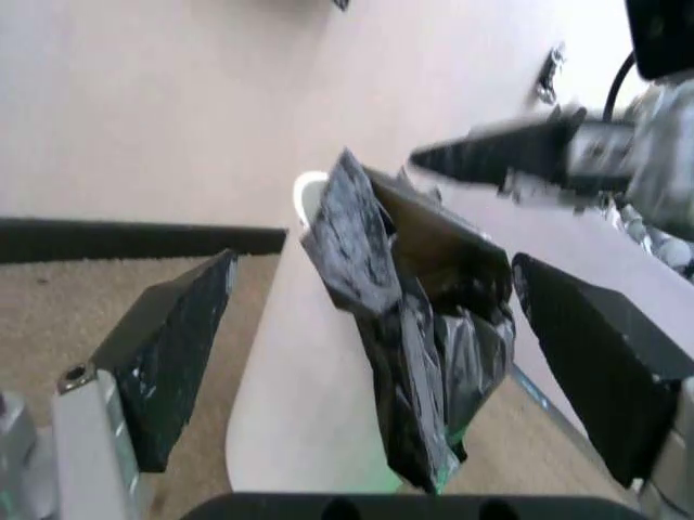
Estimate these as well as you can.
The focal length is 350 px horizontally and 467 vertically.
- State how much farther from the camera the surface at [114, 298] is than the surface at [21, 28]. Roughly is fine.
- 15 cm
- Is the separation between the surface at [17, 183] and the camera under 100 cm?
- Yes
- Hey, which is nearer the camera, the surface at [557, 407] or the surface at [35, 277]?
- The surface at [35, 277]
